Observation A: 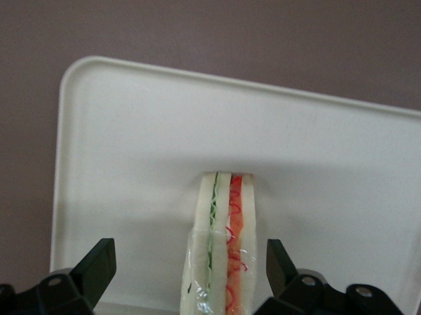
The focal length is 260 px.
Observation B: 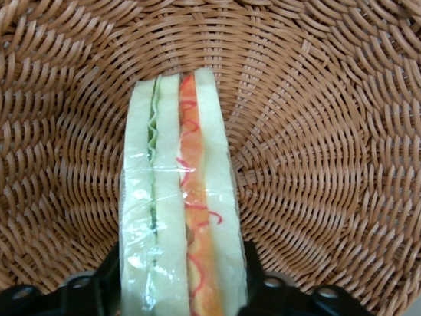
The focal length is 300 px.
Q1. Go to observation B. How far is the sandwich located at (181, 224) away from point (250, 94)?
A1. ~10.6 centimetres

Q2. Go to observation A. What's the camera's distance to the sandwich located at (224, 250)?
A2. ~17.8 centimetres

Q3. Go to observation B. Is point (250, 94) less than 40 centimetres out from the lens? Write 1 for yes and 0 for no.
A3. 1

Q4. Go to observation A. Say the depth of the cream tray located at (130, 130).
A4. ~24.2 centimetres

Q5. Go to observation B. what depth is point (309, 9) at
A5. ~17.0 centimetres

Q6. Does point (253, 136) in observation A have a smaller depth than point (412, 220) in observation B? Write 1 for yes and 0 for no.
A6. 0

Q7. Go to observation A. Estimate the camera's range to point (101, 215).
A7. ~25.6 centimetres

